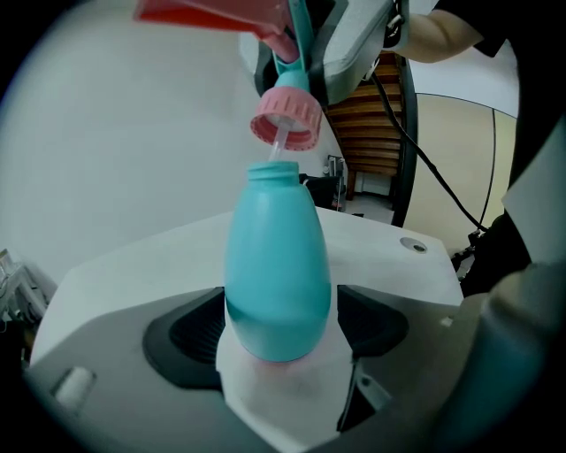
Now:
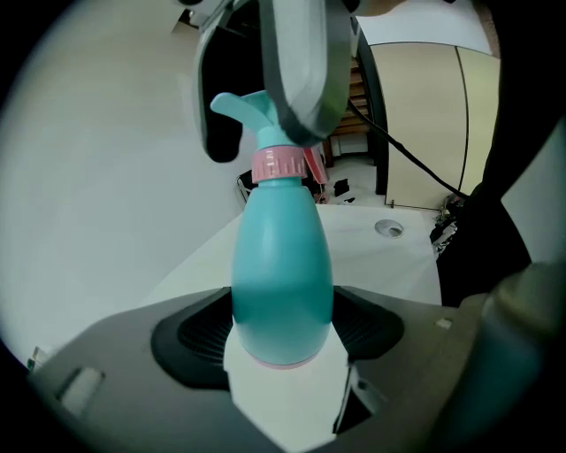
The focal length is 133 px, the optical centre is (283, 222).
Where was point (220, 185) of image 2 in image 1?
[244, 179]
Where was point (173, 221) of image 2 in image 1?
[189, 195]
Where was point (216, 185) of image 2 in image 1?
[240, 178]
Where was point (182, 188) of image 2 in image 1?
[209, 168]
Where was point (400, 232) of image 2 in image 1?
[423, 250]
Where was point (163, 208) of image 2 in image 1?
[184, 179]
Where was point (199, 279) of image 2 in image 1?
[201, 240]
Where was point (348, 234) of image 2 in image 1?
[372, 240]
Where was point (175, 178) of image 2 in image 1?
[206, 156]
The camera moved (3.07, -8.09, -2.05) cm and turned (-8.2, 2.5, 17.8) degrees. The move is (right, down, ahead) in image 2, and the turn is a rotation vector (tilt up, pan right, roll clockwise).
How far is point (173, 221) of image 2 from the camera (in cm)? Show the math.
Same point in image 1: (189, 195)
Lens distortion: too large to triangulate
Estimated depth: about 82.2 cm
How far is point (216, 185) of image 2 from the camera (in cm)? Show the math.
Same point in image 1: (240, 178)
Lens distortion: too large to triangulate
Estimated depth: about 107.5 cm
